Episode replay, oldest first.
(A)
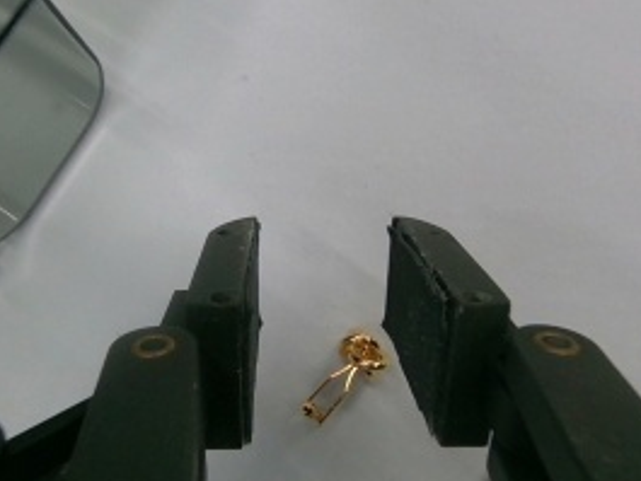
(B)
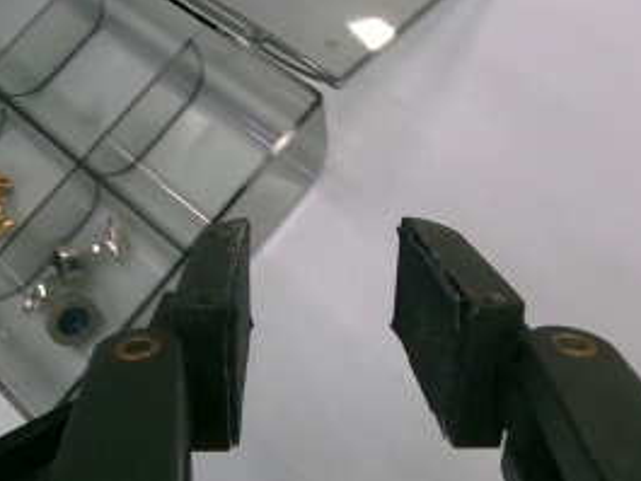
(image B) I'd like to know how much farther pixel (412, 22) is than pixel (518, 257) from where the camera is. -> The difference in camera distance, pixel (412, 22) minus pixel (518, 257), is 2.9 cm.
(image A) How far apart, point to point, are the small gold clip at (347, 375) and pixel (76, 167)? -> The distance of the small gold clip at (347, 375) from pixel (76, 167) is about 9.5 cm.
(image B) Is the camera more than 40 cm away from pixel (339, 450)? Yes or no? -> no
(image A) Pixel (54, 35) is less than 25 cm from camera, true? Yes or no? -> yes
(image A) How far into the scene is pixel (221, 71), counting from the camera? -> The distance from the camera to pixel (221, 71) is 15.2 cm.
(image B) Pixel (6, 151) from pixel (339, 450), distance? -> The distance separating pixel (6, 151) and pixel (339, 450) is roughly 17.5 cm.
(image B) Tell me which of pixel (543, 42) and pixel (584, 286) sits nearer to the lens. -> Between pixel (543, 42) and pixel (584, 286), the lens is nearest to pixel (584, 286).
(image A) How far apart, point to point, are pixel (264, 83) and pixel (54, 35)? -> Taking depth into account, pixel (264, 83) and pixel (54, 35) are 6.6 cm apart.
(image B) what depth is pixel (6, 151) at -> The distance from the camera to pixel (6, 151) is 20.8 cm.
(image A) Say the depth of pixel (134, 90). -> The distance between the lens and pixel (134, 90) is 15.1 cm.
